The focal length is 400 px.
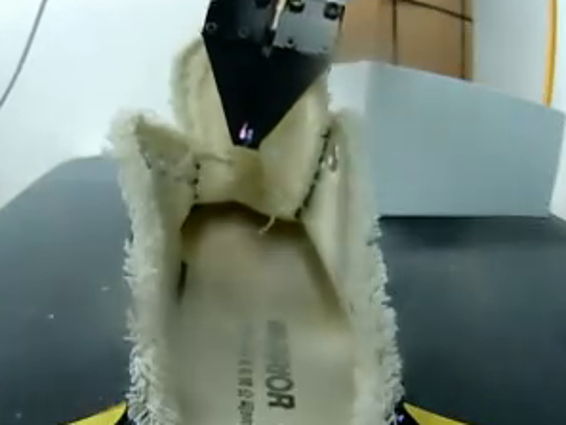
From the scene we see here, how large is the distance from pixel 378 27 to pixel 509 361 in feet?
4.85

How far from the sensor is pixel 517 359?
0.17m

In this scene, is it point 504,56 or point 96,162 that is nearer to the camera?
point 96,162

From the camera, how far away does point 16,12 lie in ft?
3.88

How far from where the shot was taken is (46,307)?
192 millimetres

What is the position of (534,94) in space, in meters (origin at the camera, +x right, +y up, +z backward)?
(1.189, 0.606, -1.600)

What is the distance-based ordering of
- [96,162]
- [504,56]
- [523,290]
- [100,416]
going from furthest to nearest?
[504,56], [96,162], [523,290], [100,416]

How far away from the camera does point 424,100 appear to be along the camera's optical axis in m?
0.35

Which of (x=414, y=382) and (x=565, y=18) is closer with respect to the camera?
(x=414, y=382)

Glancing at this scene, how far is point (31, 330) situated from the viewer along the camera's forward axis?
170 millimetres

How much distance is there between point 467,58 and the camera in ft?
5.00

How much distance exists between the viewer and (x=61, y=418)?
0.391 ft

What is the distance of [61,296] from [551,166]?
0.53m

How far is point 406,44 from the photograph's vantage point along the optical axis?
1.44 m

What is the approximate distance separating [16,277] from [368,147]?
0.30m

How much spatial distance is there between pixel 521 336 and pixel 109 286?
239mm

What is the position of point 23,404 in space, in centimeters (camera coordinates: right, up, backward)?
(-10.3, -7.3, -12.2)
